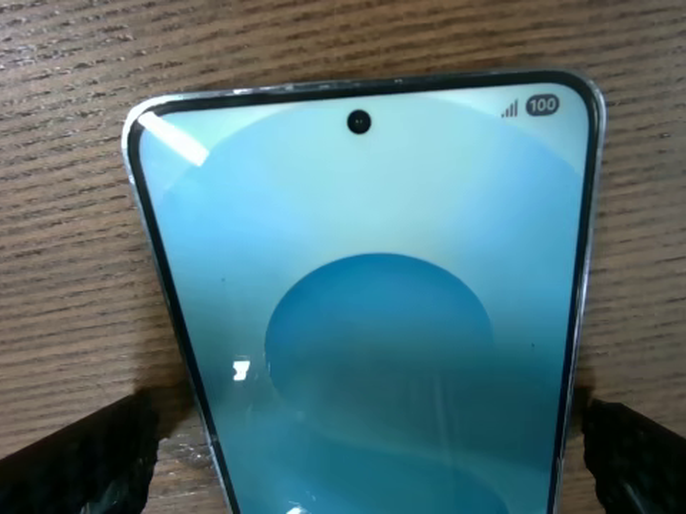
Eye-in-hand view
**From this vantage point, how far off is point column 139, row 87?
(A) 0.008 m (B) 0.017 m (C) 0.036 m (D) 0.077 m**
D

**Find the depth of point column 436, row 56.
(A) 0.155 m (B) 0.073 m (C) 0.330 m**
B

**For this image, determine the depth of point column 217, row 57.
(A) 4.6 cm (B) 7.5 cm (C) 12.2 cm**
B

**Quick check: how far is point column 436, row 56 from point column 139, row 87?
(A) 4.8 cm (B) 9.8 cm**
A

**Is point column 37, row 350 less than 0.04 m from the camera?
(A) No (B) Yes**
A

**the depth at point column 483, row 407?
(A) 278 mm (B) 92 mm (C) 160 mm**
B

